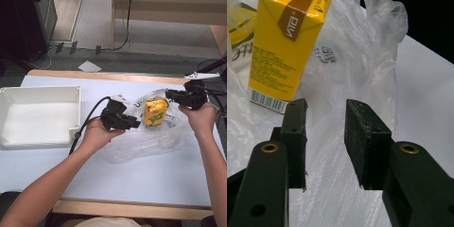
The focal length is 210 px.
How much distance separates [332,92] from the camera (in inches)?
9.07

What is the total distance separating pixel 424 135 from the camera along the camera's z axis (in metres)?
0.263

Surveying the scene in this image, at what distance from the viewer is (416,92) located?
299 mm

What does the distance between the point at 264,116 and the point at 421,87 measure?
0.223 m

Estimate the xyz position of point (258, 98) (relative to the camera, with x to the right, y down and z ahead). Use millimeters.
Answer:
(-76, -14, 181)

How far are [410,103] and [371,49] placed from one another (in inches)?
3.41

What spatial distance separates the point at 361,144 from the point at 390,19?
18.8 cm

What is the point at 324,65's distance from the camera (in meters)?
0.241

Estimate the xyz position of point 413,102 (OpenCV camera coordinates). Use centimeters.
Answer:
(9.3, -1.4, 28.5)

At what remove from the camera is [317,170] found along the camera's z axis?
0.183 m

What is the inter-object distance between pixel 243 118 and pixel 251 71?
1.87 inches

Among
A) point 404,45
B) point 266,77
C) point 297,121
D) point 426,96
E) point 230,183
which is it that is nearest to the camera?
point 230,183

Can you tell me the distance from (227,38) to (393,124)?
0.198 m

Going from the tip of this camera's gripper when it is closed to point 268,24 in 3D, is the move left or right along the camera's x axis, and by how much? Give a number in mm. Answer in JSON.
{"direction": "left", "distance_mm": 35}

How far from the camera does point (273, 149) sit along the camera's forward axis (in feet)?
0.227

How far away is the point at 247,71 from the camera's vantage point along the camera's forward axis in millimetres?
205

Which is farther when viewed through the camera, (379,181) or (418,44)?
(418,44)

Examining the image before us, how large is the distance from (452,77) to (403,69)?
94 millimetres

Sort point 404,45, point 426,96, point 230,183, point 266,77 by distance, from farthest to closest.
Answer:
point 404,45 > point 426,96 > point 266,77 > point 230,183

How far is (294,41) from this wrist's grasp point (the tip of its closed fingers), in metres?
0.055

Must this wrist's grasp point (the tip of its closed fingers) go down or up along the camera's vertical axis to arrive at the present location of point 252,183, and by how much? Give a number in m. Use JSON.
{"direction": "down", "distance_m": 0.017}

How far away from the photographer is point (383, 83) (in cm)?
27.7

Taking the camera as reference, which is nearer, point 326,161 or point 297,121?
point 297,121

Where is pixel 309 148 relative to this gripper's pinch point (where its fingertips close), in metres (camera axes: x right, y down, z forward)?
(-0.020, 0.030, 0.079)

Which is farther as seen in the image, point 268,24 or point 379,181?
point 268,24

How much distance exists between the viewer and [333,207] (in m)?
0.174

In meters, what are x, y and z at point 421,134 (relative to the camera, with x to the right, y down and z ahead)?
(0.094, 0.025, 0.261)
